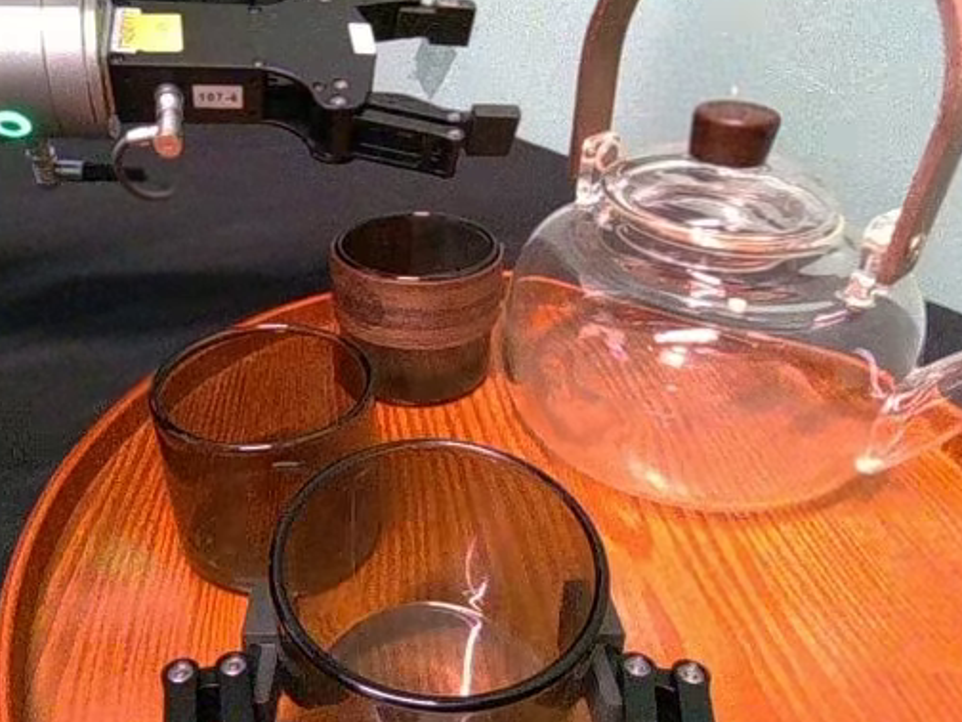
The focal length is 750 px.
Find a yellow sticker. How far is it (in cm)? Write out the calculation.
Position in the image: (153, 31)
Edge pixels: (115, 30), (182, 30)
Size in pixels = 182 − 115 = 67 px
Physical size ≈ 2.4 cm
Distance = focal length × physical size ÷ size in pixels = 750 × 2.4 ÷ 67 = 26.9 cm
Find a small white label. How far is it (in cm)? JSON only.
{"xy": [222, 98], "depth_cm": 28.0}
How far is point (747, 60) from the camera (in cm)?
45.6
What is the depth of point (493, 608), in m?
0.194
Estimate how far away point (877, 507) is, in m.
0.257
